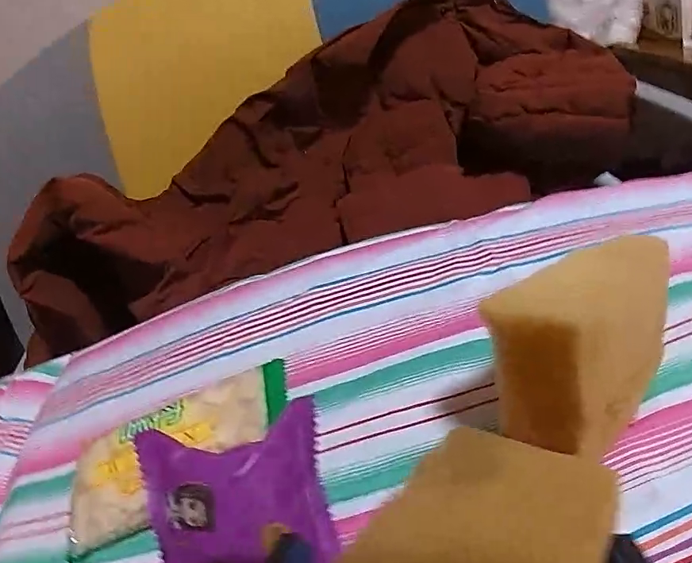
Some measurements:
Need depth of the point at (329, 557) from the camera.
~13.2 centimeters
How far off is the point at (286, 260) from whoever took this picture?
~60.0 centimeters
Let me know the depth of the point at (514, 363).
~12.9 centimeters
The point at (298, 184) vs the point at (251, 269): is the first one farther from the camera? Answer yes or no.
yes
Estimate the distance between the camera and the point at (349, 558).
~8.4 centimeters
